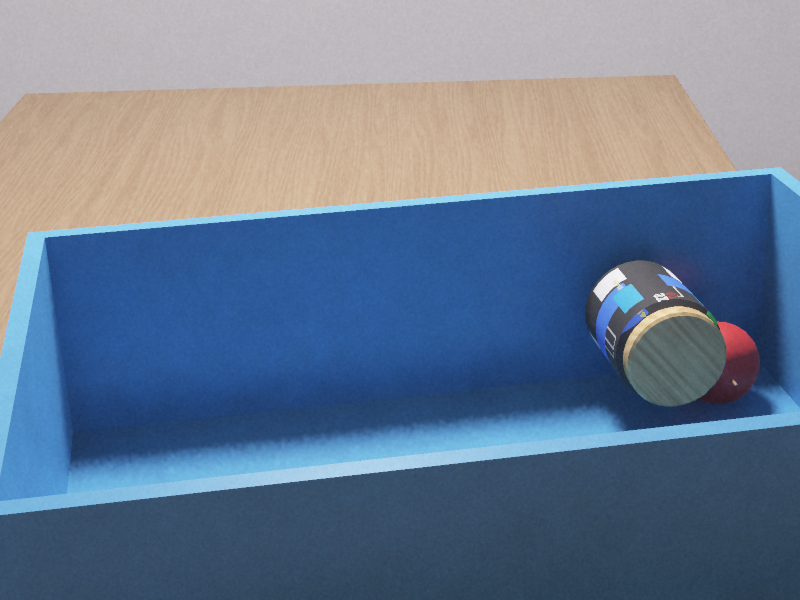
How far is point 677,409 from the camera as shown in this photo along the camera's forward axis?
1118 mm

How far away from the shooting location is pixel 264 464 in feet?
3.480

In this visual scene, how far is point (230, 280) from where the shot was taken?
1086 millimetres

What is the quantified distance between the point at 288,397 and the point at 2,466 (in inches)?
16.09

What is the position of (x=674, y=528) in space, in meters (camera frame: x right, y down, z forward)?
(0.151, 0.126, 0.771)

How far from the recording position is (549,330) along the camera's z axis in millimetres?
1149

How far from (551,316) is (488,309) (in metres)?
0.054

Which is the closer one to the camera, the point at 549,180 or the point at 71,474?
the point at 71,474

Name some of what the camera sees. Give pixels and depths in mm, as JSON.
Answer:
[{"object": "jar", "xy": [655, 333], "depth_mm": 1013}]

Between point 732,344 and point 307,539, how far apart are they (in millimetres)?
479

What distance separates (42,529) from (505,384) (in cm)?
53.2

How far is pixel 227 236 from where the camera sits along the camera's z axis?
1071 millimetres

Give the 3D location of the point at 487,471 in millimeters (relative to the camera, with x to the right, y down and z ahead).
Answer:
(46, 90, 736)

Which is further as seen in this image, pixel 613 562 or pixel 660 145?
pixel 660 145

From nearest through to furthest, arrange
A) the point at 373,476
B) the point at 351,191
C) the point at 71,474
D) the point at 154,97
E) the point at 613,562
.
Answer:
the point at 373,476 → the point at 613,562 → the point at 71,474 → the point at 351,191 → the point at 154,97

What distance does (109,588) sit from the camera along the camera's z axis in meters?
0.727

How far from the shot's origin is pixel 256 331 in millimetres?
1107

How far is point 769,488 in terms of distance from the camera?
77.0cm
